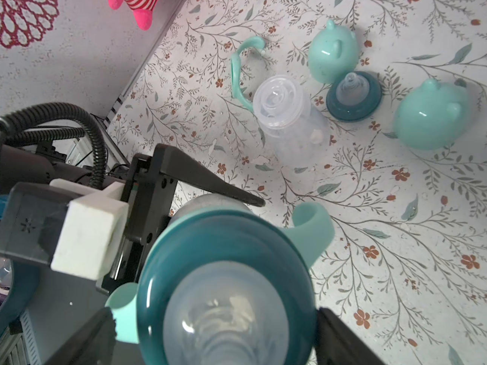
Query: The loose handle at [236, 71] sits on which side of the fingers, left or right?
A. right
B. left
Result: A
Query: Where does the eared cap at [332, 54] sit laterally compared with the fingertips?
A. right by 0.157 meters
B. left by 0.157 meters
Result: A
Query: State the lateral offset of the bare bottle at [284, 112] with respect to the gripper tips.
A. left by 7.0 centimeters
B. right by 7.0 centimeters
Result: B
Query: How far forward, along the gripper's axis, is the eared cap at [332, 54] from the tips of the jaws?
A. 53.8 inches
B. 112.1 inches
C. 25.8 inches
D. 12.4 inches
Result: D
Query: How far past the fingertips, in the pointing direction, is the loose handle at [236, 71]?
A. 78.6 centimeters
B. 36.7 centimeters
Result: B
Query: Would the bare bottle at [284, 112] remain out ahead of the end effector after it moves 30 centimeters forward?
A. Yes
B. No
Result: B
